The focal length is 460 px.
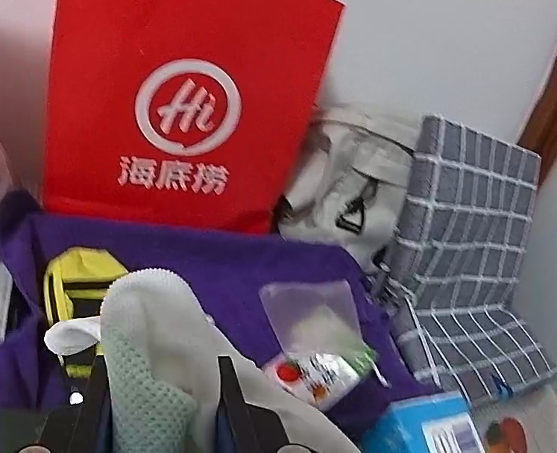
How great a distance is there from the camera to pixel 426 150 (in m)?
0.436

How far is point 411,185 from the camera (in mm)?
453

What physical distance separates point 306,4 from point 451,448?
0.360 m

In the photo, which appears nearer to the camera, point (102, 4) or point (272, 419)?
point (272, 419)

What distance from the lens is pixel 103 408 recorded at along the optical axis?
0.081 meters

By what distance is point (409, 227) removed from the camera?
1.477ft

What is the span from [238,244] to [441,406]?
243 millimetres

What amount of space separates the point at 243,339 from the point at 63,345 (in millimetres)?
261

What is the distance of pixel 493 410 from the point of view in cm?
44.9

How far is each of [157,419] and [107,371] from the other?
18 millimetres

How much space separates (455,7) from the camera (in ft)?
1.696

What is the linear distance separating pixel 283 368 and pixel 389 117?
277 mm

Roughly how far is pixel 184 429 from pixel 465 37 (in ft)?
2.029

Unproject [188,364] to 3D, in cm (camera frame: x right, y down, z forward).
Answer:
(-2.0, 3.2, 10.1)

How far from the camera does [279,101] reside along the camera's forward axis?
0.384 m

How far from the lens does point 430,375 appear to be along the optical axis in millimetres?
411

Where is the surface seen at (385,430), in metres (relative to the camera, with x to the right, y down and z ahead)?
(0.090, 0.153, 0.325)

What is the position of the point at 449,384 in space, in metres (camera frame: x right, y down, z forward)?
(0.175, 0.147, 0.410)

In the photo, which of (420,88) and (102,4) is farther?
(420,88)

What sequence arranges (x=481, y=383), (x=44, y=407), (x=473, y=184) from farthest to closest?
(x=473, y=184) > (x=481, y=383) > (x=44, y=407)

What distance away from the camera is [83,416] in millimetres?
77

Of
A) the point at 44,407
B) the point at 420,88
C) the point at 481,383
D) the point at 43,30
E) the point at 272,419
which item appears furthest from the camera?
the point at 420,88
